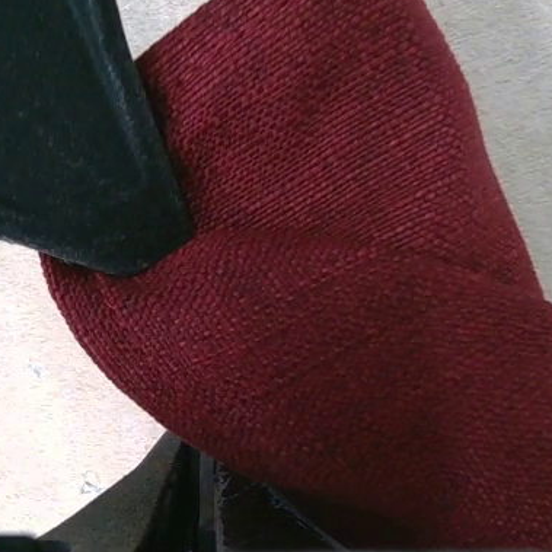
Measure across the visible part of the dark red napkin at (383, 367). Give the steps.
Actual size: about 5.5 cm
Edges: (205, 451), (540, 294)
Apparent size = sqrt((540 - 205)^2 + (451 - 294)^2) = 370 px
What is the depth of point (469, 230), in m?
0.088
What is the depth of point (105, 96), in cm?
7.7
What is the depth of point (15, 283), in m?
0.173
